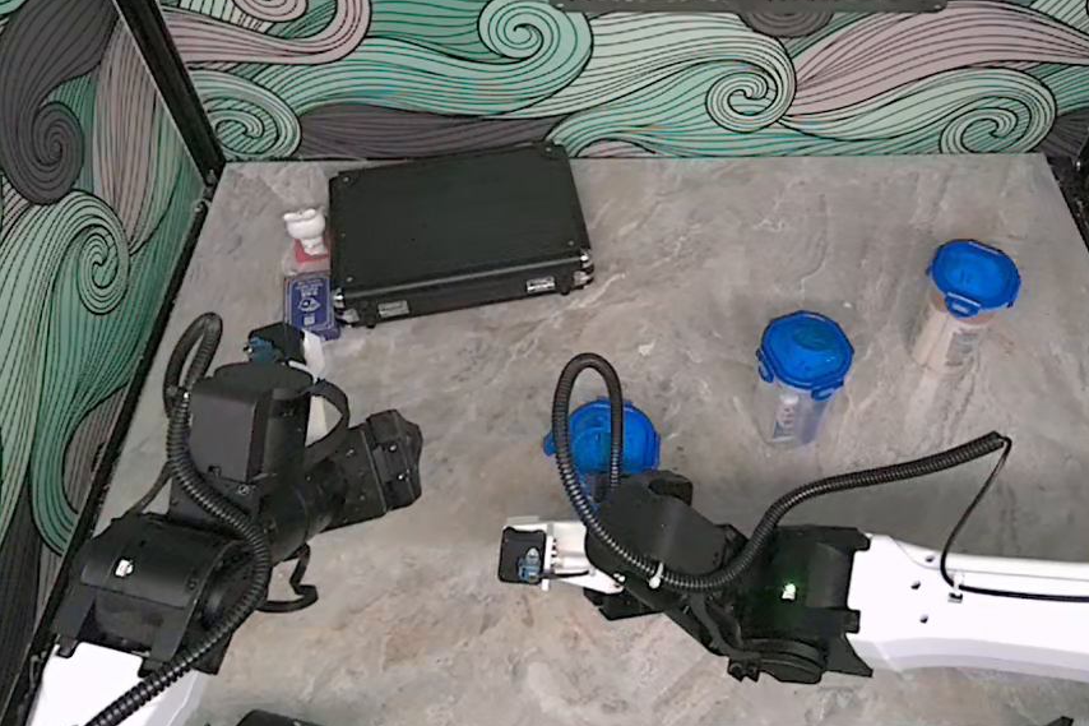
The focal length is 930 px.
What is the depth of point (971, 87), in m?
1.192
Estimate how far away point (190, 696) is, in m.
0.463
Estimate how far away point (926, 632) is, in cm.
49.6
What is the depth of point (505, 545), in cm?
63.2
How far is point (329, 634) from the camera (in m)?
0.849
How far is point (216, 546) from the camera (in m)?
0.480
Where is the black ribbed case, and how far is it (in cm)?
(509, 226), 106.6 cm
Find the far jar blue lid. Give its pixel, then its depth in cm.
(974, 278), 93.6 cm
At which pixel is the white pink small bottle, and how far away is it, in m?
(304, 264), 1.124 m
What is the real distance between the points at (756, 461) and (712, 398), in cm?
8.8
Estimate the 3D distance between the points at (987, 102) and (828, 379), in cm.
55.5
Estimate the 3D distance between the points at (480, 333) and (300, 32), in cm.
42.8
